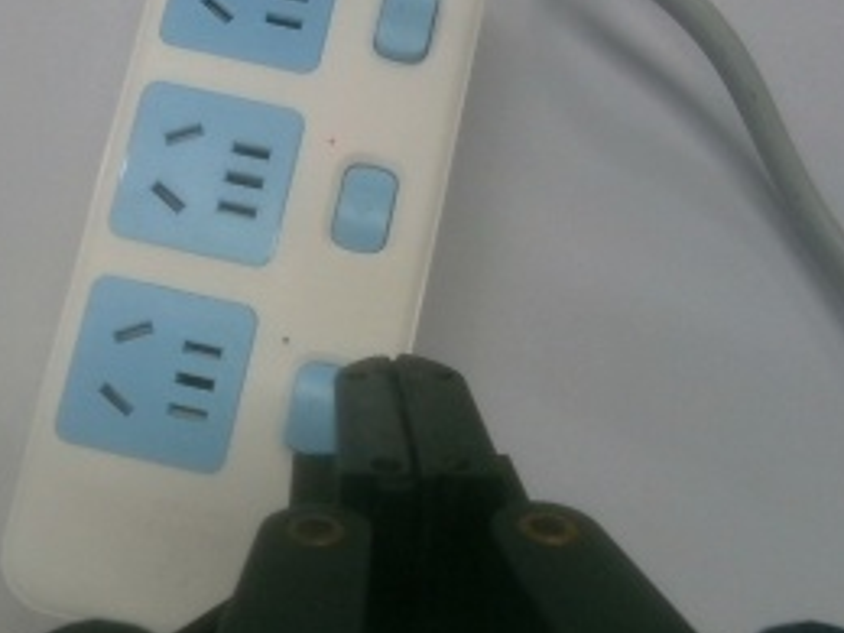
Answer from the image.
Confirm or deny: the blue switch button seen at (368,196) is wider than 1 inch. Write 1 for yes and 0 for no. 0
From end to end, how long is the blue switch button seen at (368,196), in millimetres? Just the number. 19
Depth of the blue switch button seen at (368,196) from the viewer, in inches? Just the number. 5.7
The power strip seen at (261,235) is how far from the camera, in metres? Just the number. 0.144
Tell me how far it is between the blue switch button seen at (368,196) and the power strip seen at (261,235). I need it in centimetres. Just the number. 2.3
